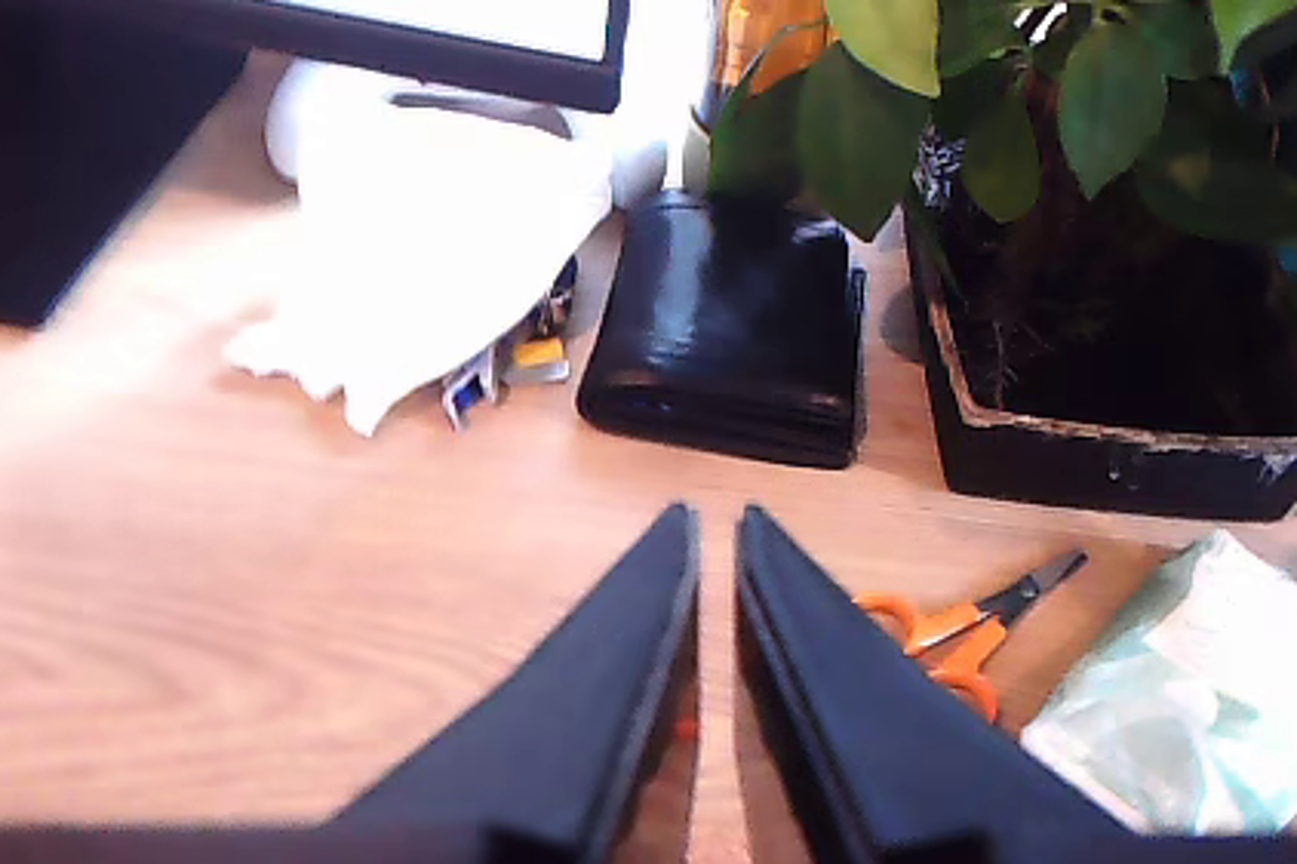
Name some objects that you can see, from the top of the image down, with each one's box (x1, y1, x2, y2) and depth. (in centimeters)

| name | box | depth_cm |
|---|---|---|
| white plastic packet | [224, 80, 612, 437] | 48.5 |
| black leather wallet | [578, 194, 864, 467] | 48.5 |
| orange scissors | [854, 550, 1088, 723] | 42.3 |

